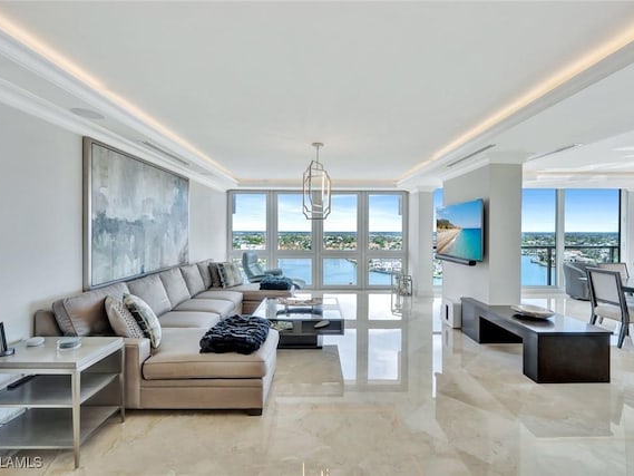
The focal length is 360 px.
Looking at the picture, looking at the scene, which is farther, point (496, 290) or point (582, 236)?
point (582, 236)

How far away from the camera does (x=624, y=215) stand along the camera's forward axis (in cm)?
801

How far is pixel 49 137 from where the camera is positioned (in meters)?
2.84

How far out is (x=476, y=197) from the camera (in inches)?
188

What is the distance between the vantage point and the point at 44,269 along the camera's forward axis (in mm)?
2773

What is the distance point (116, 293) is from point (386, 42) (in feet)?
10.1

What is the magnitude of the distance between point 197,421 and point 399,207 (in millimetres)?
6683

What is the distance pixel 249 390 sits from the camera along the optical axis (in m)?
2.69

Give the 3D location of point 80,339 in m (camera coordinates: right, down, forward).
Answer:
(-1.66, 0.71, 2.54)

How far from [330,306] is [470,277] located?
200 centimetres

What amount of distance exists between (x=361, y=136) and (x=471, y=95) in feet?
4.74

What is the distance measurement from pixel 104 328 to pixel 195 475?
157cm

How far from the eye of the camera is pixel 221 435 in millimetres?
2449

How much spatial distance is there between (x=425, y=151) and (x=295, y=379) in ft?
10.8

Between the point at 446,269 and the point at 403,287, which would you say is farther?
the point at 403,287

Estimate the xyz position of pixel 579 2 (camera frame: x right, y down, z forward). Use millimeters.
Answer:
(1245, -1113, 1678)

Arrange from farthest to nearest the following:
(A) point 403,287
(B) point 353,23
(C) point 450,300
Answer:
(A) point 403,287
(C) point 450,300
(B) point 353,23

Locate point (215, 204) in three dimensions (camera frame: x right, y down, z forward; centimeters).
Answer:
(-208, -69, 739)

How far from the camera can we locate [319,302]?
4879 millimetres

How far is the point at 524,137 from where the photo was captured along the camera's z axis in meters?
3.46

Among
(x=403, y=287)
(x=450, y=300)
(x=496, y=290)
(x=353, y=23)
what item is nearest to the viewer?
(x=353, y=23)

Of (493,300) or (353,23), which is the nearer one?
(353,23)

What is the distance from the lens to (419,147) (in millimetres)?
4583
